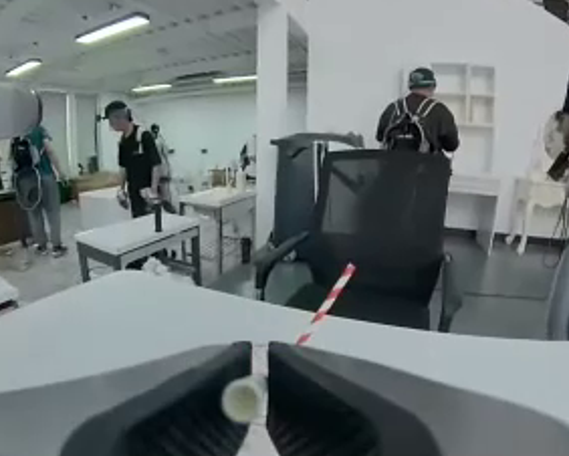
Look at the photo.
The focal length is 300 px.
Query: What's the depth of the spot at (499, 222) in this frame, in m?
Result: 3.214 metres from the camera.
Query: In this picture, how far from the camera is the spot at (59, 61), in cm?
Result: The camera is 421.1 centimetres from the spot at (59, 61).
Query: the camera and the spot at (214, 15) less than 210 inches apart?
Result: Yes
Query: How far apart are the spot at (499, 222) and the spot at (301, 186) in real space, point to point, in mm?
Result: ~2470 millimetres
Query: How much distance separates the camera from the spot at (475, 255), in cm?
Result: It's 293.9 centimetres away.
